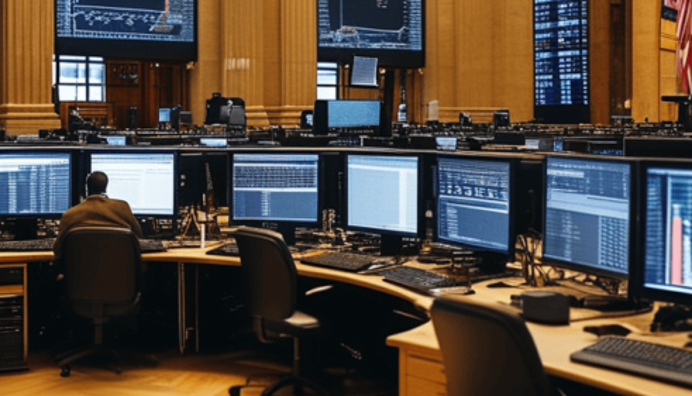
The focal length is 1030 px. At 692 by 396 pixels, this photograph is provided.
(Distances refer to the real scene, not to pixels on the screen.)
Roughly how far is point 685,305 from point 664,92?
1259cm

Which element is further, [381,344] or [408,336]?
[381,344]

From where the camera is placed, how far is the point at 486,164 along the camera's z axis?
422cm

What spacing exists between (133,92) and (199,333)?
8325 millimetres

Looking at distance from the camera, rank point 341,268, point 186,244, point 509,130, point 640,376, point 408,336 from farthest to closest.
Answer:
point 509,130 > point 186,244 > point 341,268 > point 408,336 > point 640,376

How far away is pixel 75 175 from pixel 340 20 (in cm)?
925

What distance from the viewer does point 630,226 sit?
10.2 feet

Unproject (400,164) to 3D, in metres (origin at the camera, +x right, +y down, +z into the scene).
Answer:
(0.26, -0.16, 4.78)

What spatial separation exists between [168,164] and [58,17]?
703 centimetres

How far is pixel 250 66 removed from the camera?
534 inches

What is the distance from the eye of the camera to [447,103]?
15.8 metres

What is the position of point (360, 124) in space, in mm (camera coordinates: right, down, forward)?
(123, -644, 8986)

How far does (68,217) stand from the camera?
5.29 meters

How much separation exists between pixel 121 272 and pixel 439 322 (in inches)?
113

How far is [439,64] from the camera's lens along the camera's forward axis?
51.5 ft

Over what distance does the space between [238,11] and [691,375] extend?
37.9ft

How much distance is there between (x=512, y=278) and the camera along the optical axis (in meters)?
4.28

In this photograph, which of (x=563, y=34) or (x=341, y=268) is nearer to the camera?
(x=341, y=268)

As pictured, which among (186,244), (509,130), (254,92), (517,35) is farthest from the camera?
(517,35)

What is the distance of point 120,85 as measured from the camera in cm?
1386

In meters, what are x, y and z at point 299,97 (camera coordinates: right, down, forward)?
(-0.64, -1.37, 14.04)

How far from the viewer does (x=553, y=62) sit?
51.4 ft

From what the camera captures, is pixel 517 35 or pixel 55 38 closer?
pixel 55 38
